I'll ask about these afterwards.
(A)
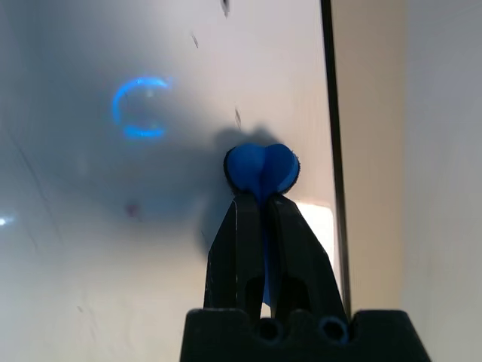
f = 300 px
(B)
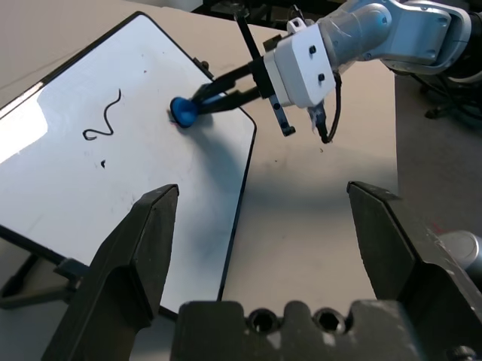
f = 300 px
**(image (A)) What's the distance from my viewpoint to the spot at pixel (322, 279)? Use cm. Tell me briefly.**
7.9cm, roughly.

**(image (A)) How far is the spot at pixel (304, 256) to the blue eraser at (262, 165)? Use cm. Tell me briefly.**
Approximately 5.0cm.

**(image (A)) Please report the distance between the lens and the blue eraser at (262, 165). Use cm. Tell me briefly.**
12.5cm from the camera.

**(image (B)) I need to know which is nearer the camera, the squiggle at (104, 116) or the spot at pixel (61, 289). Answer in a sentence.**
That's the spot at pixel (61, 289).

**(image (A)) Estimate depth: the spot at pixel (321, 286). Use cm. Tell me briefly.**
Estimated at 7.7cm.

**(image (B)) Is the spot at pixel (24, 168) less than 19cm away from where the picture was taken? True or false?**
true

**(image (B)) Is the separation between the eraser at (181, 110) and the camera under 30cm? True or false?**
true

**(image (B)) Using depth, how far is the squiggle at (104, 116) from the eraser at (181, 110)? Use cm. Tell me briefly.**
Looks like 3.7cm.

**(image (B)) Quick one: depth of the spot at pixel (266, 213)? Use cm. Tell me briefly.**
Approximately 14.2cm.

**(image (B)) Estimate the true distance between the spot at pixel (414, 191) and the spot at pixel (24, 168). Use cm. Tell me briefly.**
roughly 76.6cm

